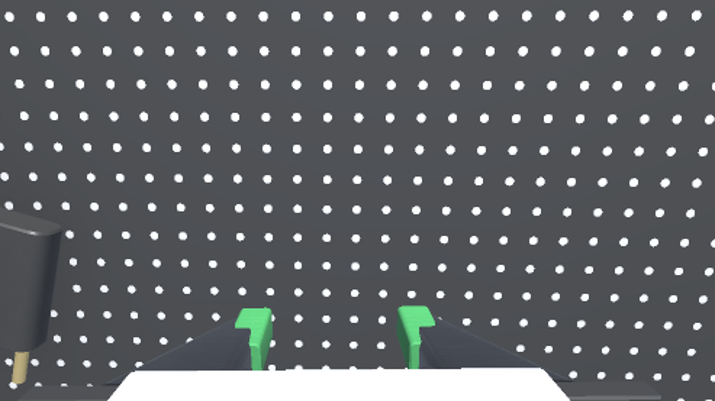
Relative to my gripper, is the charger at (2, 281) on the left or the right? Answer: Left.
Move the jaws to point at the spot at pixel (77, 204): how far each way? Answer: 91mm to the left, 30mm up.
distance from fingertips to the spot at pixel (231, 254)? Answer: 50mm.
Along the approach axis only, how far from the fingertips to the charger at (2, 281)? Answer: 17mm.
